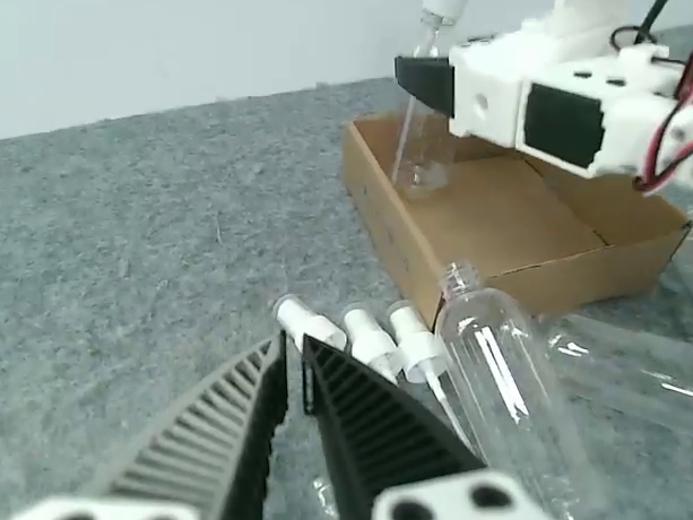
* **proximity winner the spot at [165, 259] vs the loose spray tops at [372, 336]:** loose spray tops at [372, 336]
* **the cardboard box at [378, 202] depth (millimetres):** 338
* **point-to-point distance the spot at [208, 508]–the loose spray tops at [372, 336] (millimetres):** 202
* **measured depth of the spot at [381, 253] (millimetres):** 349
